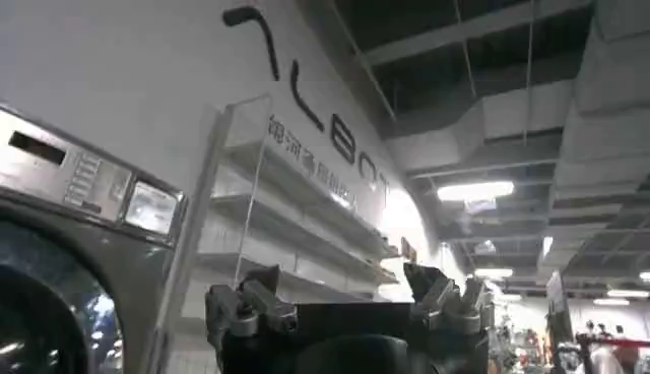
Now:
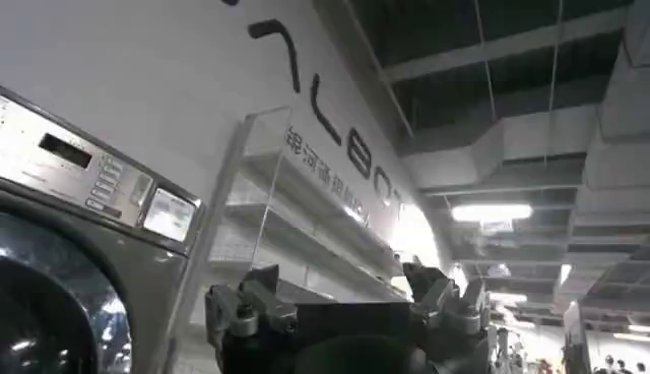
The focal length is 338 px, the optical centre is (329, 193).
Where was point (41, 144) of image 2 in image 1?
[11, 143]
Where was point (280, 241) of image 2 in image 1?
[268, 230]
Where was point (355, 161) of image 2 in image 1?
[339, 146]
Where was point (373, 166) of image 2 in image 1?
[357, 151]
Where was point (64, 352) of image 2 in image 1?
[54, 352]
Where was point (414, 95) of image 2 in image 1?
[395, 77]
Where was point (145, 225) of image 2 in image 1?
[127, 219]
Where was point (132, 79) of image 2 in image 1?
[104, 73]
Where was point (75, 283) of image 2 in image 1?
[60, 282]
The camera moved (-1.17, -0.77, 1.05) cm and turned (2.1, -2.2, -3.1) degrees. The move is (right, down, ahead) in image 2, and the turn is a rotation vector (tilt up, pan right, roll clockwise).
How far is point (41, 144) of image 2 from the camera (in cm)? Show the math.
Same point in image 1: (11, 143)
Lens distortion: small
With the camera's turn undone = (11, 143) rotated by (-2.1, 2.2, 3.1) degrees = (39, 141)
Parallax in y = 141 - 144 = -3 px, too small to triangulate
Estimated depth: about 54.2 cm
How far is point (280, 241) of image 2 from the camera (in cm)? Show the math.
Same point in image 1: (268, 230)
Lens distortion: small
With the camera's turn undone = (268, 230) rotated by (-2.1, 2.2, 3.1) degrees = (279, 239)
Parallax in y = 239 - 241 = -2 px, too small to triangulate
Estimated depth: about 274.2 cm
